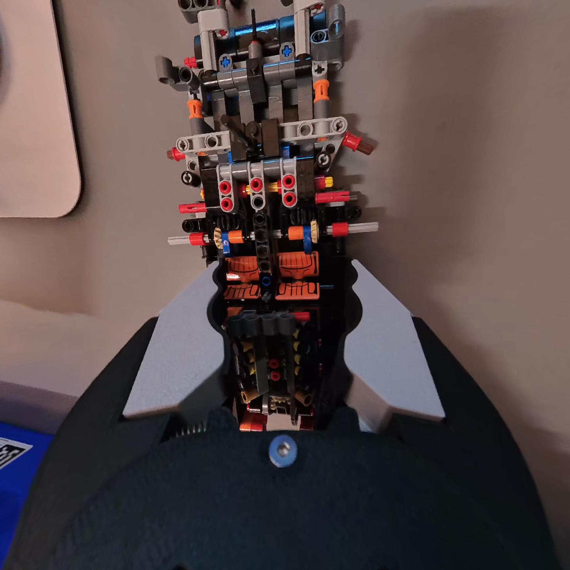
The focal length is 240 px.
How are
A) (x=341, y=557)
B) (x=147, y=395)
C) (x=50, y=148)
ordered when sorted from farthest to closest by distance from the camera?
(x=50, y=148)
(x=147, y=395)
(x=341, y=557)

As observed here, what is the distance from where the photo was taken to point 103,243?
0.595ft

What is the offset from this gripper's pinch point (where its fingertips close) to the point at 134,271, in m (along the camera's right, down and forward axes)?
(-0.114, 0.005, 0.030)

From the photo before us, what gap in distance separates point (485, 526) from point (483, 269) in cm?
13.7

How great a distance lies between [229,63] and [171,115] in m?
0.05

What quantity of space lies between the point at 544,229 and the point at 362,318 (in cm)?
12.5

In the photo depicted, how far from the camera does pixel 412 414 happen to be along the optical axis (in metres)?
0.06

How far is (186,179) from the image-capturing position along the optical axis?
0.13 m

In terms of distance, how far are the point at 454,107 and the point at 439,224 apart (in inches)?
2.34

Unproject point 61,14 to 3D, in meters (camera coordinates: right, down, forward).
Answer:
(-0.140, -0.170, 0.151)

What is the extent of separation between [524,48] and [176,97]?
0.609ft

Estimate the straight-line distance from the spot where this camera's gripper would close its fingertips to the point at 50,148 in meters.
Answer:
0.18

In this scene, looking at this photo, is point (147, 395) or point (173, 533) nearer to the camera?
point (173, 533)

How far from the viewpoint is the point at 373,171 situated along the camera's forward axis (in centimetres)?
13.8

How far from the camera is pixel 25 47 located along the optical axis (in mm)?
156

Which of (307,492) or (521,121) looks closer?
(307,492)

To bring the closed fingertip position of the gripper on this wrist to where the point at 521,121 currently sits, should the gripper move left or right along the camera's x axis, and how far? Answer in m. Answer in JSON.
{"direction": "right", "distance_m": 0.119}

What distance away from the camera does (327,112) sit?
115 mm

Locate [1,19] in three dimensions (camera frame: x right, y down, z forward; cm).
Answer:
(-18.3, -17.2, 15.5)

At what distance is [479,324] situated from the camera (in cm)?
14.5

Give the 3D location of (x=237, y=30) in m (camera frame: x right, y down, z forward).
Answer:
(-0.024, -0.132, 0.124)

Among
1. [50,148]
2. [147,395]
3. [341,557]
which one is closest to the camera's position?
[341,557]

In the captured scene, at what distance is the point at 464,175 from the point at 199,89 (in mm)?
148

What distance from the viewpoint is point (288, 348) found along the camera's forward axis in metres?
0.12

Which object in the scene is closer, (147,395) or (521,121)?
(147,395)

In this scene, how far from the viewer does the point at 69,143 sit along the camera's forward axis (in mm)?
165

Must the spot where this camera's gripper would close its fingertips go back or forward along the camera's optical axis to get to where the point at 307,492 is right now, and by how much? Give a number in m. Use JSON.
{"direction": "back", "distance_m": 0.108}
